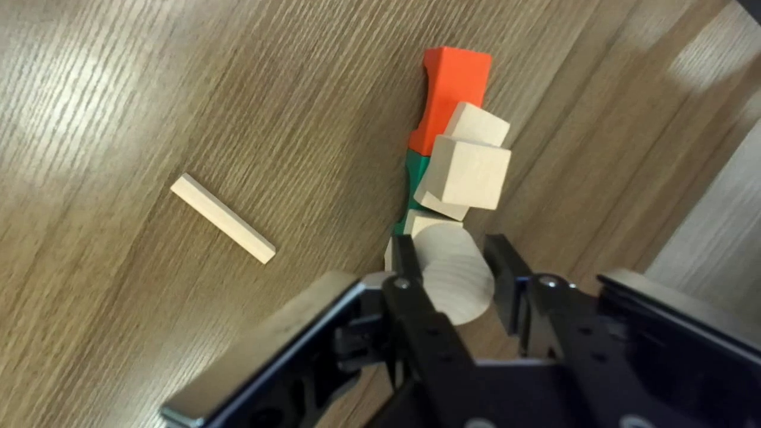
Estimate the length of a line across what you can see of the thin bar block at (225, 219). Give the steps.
Actual span ≈ 7.1 cm
Edge pixels: (176, 180), (272, 257)
Span in the image = sqrt((272 - 176)^2 + (257 - 180)^2) = 123 px
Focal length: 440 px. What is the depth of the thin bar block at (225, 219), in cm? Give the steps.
Distance = focal length * actual span / span in the image = 440 * 7.1 / 123 = 25.4 cm
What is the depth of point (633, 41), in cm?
30.1
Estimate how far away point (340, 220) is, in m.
0.289
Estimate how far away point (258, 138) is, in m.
0.262
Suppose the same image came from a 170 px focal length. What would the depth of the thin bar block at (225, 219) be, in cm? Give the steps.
Distance = focal length * actual span / span in the image = 170 * 7.1 / 123 = 9.8 cm
